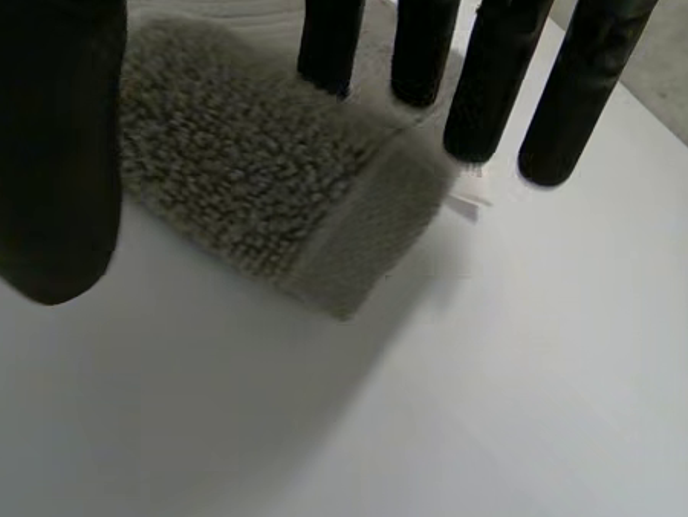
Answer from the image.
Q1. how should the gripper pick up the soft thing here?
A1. pinch a folded edge and lift gently

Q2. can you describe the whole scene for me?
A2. a grey-brown terry towel lies folded on a smooth white surface, with a small pale tag sticking out near its edge. black gripper fingers reach in from the top and left, and a bit of grey floor or background shows in the top right corner.

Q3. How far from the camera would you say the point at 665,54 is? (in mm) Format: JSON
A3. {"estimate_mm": 573}

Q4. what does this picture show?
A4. it shows a black robotic hand hovering over a folded grey-brown towel on a white surface.

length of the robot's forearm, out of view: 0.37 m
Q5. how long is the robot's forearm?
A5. 0.37 m

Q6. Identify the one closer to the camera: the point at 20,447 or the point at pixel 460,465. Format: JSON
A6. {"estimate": "point at 20,447"}

